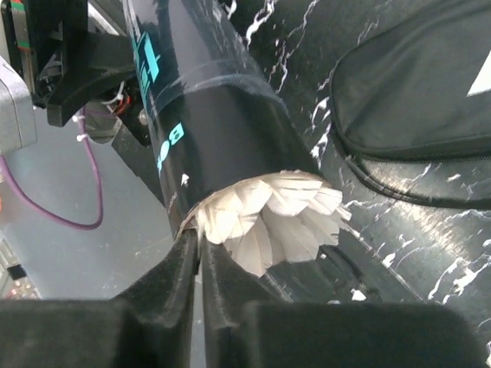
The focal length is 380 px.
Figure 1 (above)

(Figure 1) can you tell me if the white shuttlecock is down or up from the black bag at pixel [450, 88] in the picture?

down

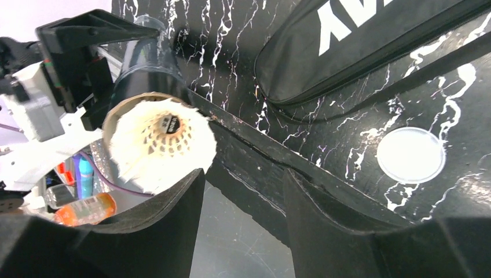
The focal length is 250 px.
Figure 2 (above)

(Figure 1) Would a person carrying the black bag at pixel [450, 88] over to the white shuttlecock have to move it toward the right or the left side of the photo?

left

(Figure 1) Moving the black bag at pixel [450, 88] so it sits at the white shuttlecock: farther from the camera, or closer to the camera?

closer

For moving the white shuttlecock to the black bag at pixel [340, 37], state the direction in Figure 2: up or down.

up

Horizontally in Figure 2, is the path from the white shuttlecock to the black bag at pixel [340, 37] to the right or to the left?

right

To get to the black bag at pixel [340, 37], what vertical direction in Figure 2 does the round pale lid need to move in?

up

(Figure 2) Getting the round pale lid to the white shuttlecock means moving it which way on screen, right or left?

left

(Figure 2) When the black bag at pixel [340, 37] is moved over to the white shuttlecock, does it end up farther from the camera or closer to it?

closer

